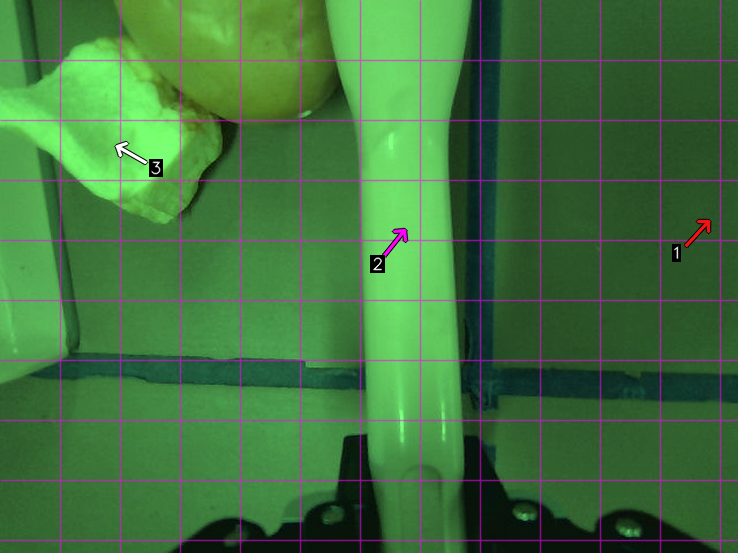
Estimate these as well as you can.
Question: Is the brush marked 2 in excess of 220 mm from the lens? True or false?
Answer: false

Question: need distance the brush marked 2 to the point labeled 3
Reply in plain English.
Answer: The 3D distance between the brush marked 2 and the point labeled 3 comes to 95 mm.

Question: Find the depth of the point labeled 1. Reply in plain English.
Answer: The distance between the lens and the point labeled 1 is 181 mm.

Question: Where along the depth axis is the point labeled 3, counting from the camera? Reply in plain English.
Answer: Seen from the camera, the point labeled 3 lies at a depth of 161 mm.

